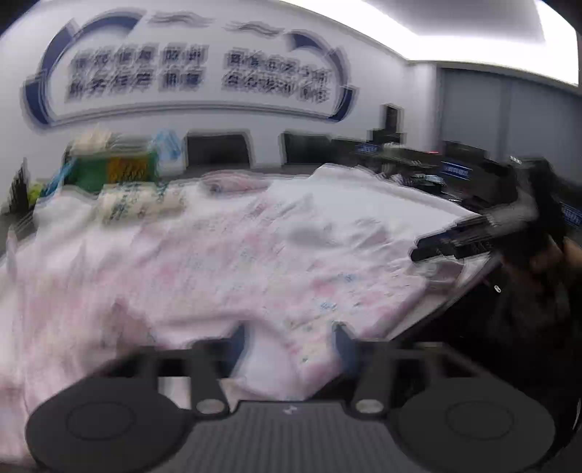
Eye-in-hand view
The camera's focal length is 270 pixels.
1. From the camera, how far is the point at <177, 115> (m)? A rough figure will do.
2.17 m.
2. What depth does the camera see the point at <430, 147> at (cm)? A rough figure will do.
372 cm.
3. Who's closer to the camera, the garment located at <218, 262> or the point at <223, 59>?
The garment located at <218, 262>.
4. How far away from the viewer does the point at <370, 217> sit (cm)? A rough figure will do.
54 cm.
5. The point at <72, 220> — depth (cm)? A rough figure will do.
36 cm.
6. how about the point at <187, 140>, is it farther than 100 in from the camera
No.
